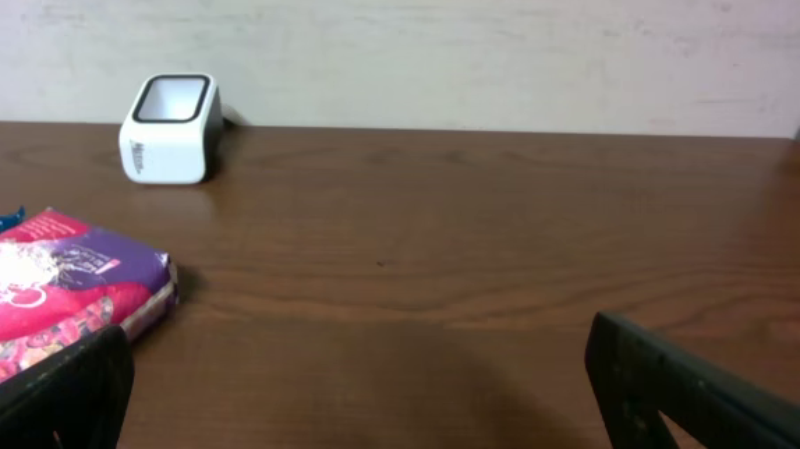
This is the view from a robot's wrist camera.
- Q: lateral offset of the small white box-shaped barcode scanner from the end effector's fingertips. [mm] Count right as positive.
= -186
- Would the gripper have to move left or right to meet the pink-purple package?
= left
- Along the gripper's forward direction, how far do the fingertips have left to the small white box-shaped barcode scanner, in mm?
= 370
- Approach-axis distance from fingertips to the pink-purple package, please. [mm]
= 149
